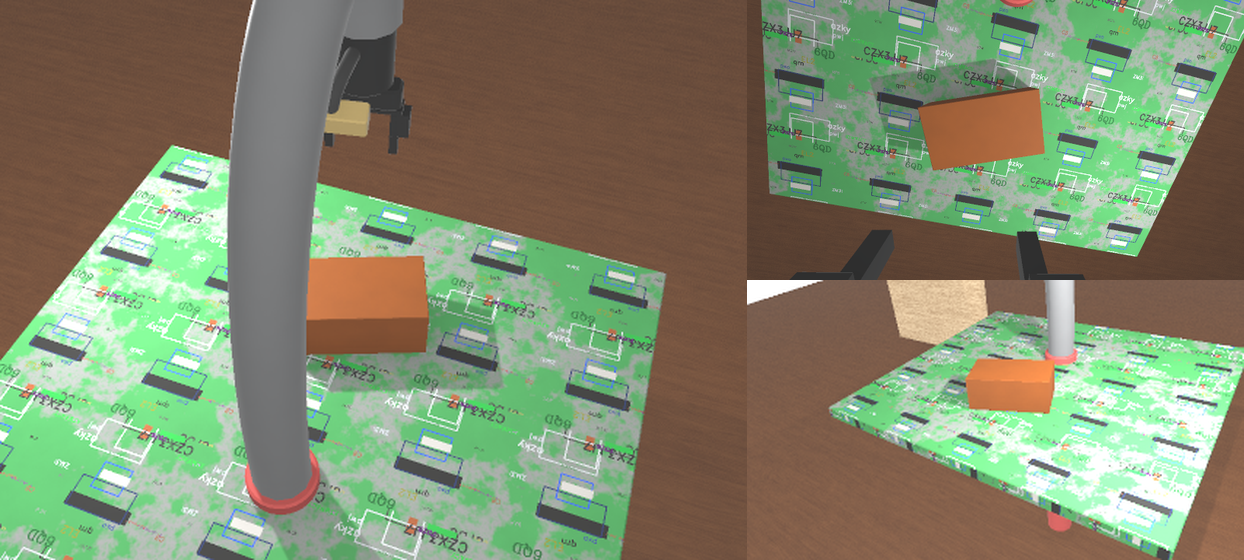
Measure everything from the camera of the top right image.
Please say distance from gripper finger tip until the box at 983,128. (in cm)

approx 24.8 cm

